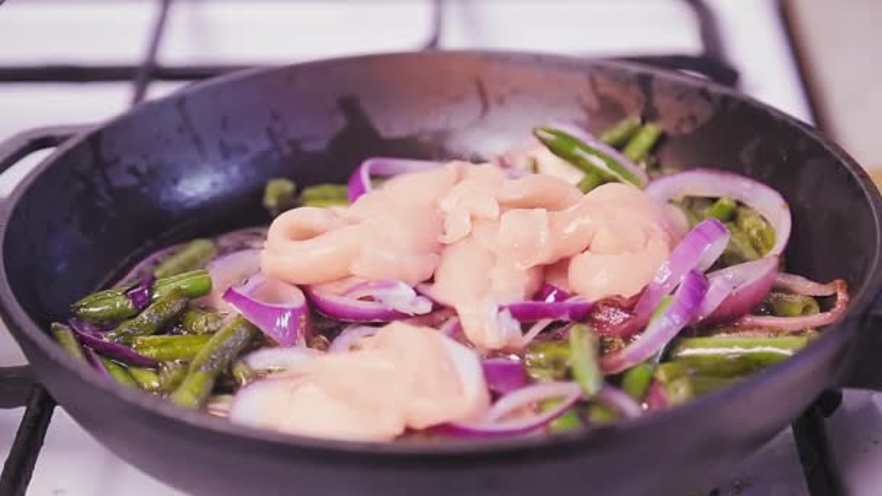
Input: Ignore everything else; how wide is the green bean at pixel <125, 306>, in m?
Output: 0.009 m
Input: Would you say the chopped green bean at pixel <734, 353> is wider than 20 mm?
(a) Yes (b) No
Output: b
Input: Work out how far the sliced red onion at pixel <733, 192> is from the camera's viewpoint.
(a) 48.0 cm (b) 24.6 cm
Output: a
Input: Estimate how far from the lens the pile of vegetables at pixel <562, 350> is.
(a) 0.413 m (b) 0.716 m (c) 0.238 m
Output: a
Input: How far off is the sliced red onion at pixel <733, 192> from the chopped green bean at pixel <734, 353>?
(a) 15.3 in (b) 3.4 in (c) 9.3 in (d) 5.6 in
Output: b
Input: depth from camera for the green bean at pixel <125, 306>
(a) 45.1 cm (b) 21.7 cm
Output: a
